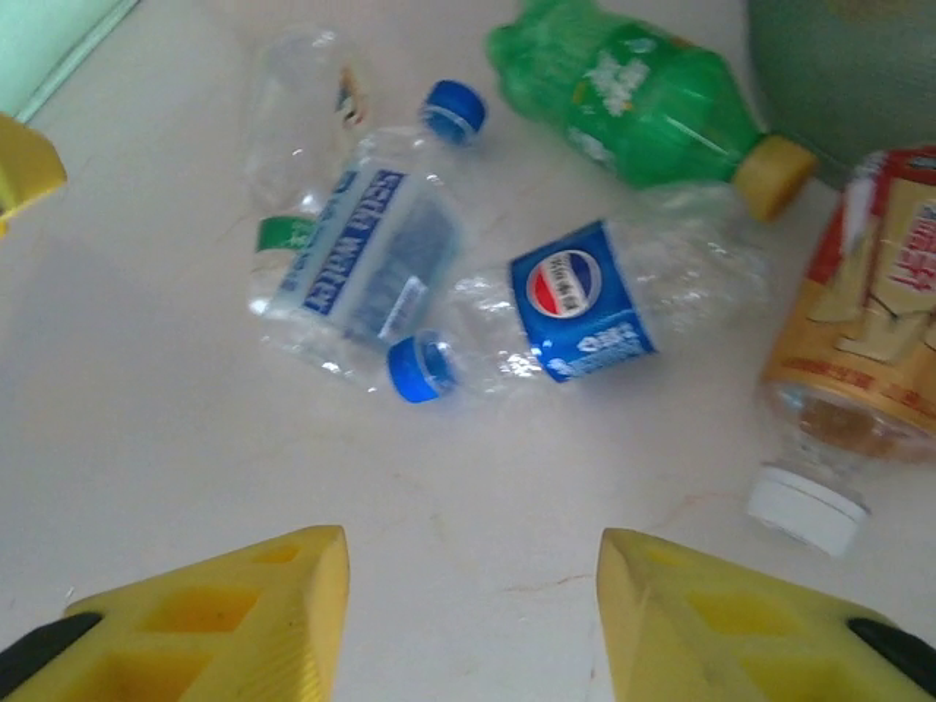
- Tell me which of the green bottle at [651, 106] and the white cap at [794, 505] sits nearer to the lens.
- Looks like the white cap.
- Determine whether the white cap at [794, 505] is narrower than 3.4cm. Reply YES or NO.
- YES
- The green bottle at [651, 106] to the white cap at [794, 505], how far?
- Best guess: 15.6cm.
